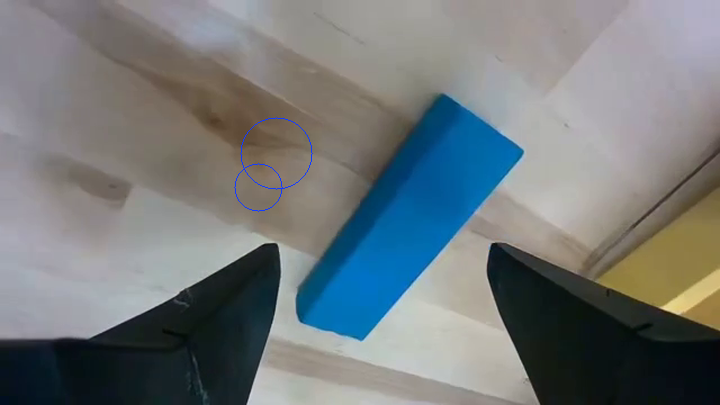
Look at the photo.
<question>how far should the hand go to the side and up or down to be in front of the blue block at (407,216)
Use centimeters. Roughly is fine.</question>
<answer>1 cm to the right and 1 cm up to line up with the blue block at (407,216).</answer>
